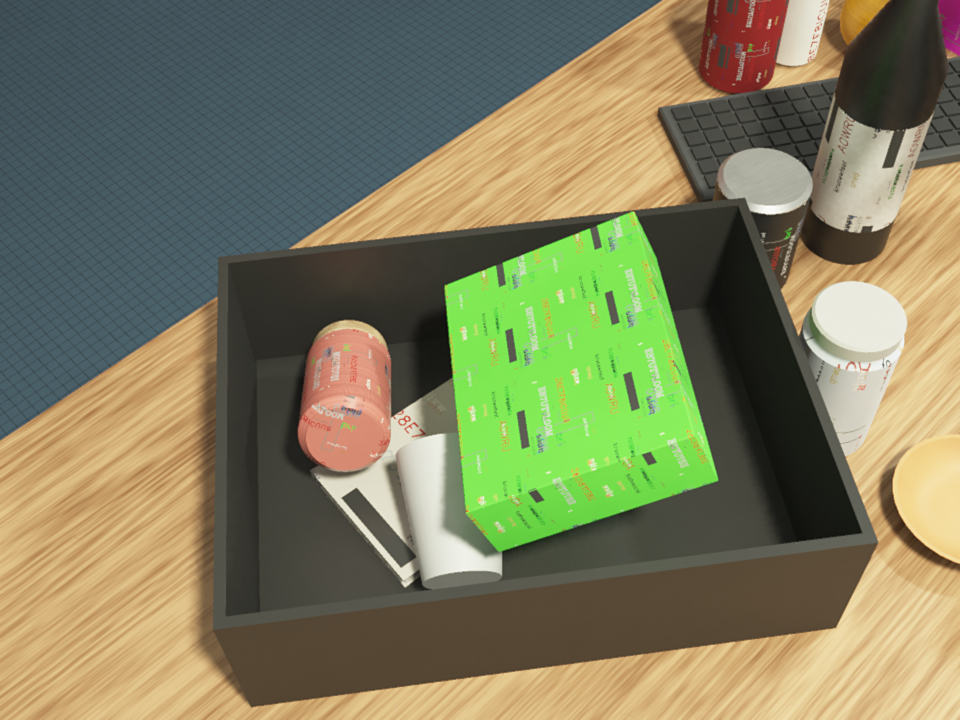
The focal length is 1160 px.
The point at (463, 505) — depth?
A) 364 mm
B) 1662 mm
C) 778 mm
C)

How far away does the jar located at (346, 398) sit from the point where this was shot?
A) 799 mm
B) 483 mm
A)

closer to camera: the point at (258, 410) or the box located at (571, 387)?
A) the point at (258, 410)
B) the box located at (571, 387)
B)

